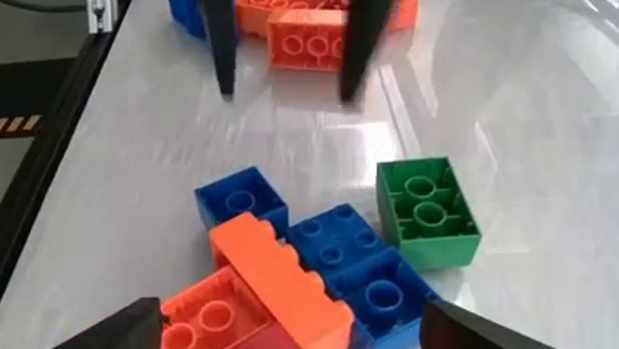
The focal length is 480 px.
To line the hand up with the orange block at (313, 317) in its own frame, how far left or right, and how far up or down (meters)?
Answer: right: 0.012 meters, down: 0.025 meters
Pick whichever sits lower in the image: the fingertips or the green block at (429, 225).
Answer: the fingertips
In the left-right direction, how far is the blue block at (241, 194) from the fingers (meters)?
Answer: left: 0.013 meters
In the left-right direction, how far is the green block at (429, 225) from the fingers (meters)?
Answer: right: 0.063 meters
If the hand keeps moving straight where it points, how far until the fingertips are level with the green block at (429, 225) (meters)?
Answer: about 0.086 meters
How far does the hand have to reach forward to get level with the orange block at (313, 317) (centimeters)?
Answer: about 4.6 centimeters
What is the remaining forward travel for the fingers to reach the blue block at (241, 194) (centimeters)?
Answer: about 11.1 centimeters
